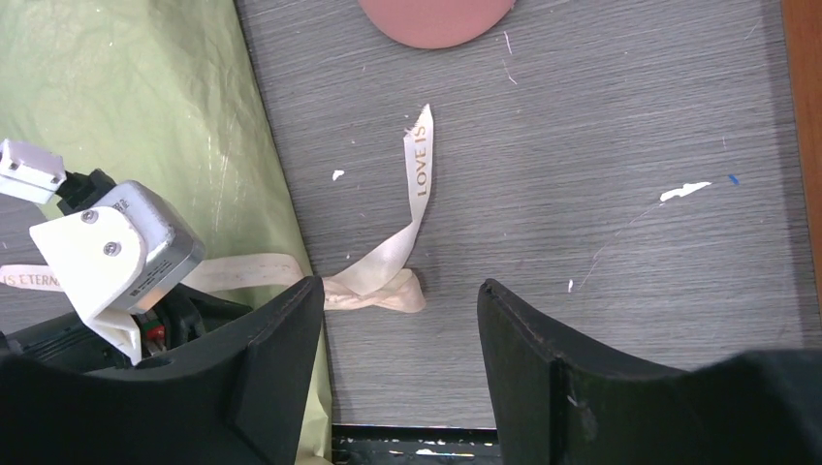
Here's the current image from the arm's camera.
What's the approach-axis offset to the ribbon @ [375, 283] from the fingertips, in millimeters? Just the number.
91

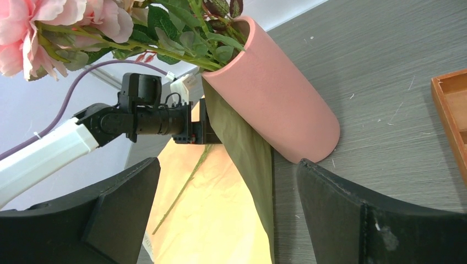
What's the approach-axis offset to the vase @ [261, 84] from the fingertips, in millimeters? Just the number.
144

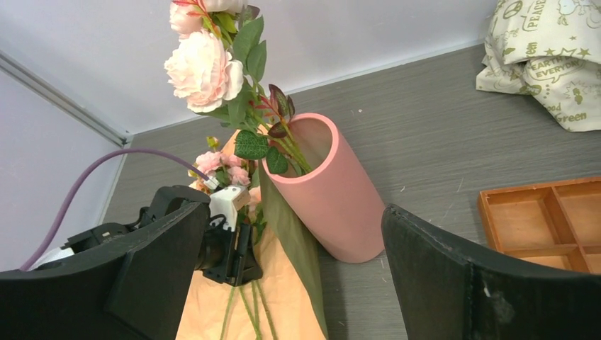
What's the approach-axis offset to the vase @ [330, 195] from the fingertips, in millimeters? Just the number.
110

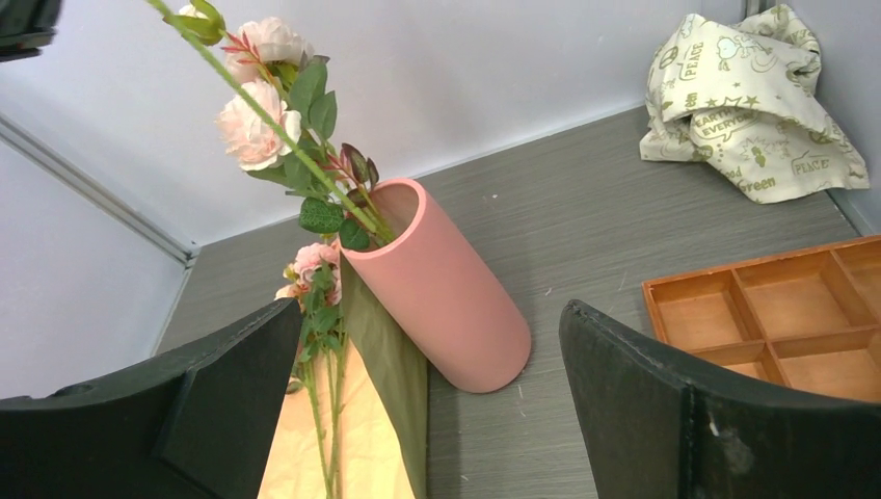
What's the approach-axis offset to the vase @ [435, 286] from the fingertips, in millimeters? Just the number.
148

